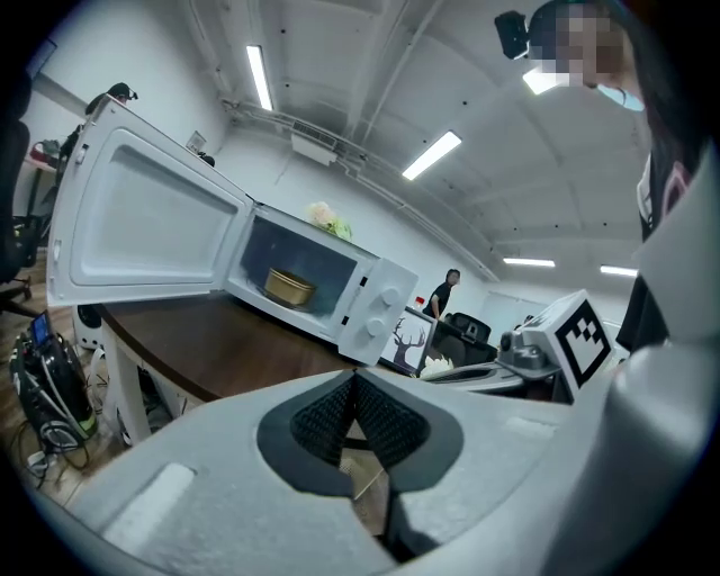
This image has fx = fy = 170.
I'd like to know how much farther the spot at <390, 174> is than the container near <288, 286> from where the camera is.
A) 271 cm B) 1202 cm C) 571 cm
A)
I'd like to know how much farther the spot at <497, 273> is than the spot at <449, 214> from where the camera is.
A) 35 cm B) 65 cm
B)
I'd like to know how much farther the spot at <404, 228> is than the spot at <495, 386> from where the camera is.
A) 108 cm B) 164 cm C) 249 cm D) 378 cm
D)
I'd like to know how much farther the spot at <270, 191> is than the spot at <207, 362> from where the camera is.
A) 661 cm B) 296 cm C) 443 cm D) 987 cm
B)
